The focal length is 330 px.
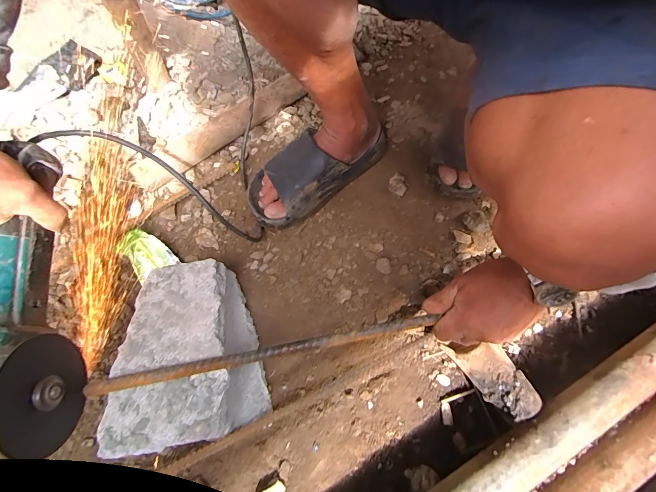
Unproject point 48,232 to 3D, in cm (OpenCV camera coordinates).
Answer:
(-27.8, -1.3, 33.1)

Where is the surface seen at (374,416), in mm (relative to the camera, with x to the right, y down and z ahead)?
(56, 207, 403)

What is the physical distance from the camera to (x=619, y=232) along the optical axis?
0.176 meters

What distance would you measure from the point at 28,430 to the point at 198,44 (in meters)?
0.693

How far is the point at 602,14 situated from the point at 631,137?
0.343 feet

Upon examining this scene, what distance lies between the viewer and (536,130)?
0.698 ft

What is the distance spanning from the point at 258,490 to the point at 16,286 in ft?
1.062

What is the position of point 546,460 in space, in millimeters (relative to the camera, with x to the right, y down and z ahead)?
(218, 214, 331)

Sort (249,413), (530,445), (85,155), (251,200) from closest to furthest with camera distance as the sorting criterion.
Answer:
(530,445), (249,413), (251,200), (85,155)

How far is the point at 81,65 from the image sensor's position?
67.3 cm

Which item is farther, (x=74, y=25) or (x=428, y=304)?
(x=74, y=25)

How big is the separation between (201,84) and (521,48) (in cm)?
58.8

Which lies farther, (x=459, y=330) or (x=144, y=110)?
(x=144, y=110)

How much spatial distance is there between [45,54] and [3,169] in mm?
582

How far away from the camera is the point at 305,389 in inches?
16.84

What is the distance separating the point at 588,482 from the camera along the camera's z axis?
0.320 metres

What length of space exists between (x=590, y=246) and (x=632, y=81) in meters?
0.100

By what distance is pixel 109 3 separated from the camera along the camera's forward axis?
51.2 cm

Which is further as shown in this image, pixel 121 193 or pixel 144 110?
pixel 144 110

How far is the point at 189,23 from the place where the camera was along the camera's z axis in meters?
0.679

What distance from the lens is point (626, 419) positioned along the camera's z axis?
1.148ft

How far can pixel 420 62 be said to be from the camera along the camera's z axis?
689 mm

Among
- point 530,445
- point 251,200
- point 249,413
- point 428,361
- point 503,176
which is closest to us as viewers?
point 503,176
